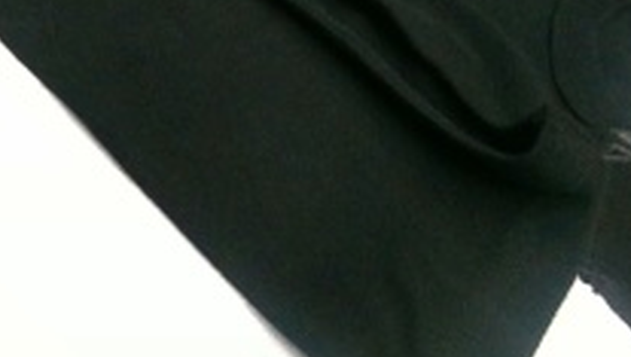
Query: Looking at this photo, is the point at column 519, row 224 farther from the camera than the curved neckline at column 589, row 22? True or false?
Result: false
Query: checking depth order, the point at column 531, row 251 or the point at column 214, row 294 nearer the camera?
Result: The point at column 214, row 294 is closest.
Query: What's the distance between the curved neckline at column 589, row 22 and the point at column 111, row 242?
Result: I'd say 7.9 inches.
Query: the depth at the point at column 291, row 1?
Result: About 8.3 inches.
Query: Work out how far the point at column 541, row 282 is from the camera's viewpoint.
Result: About 7.4 inches.
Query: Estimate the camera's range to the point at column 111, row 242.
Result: Depth: 6.1 inches.
